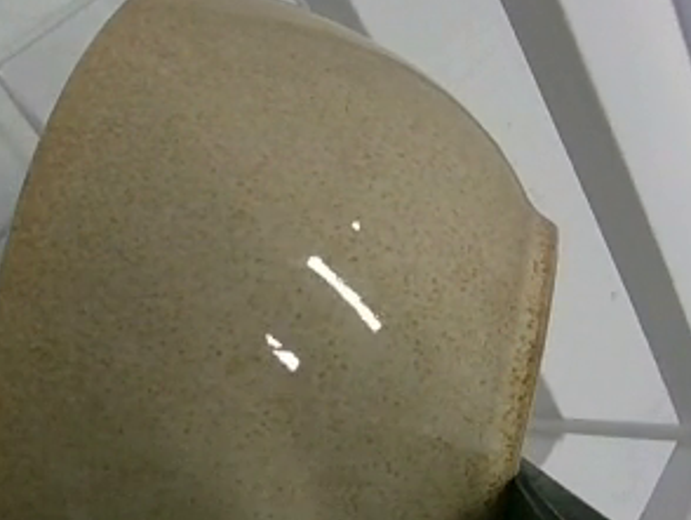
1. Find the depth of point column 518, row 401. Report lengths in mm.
123 mm
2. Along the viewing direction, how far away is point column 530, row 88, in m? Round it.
0.40 m
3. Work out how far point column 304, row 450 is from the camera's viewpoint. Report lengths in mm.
107 mm
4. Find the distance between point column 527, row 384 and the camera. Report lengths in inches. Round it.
5 in
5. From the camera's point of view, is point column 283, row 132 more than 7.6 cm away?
yes
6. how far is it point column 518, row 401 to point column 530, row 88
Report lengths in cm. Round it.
30 cm
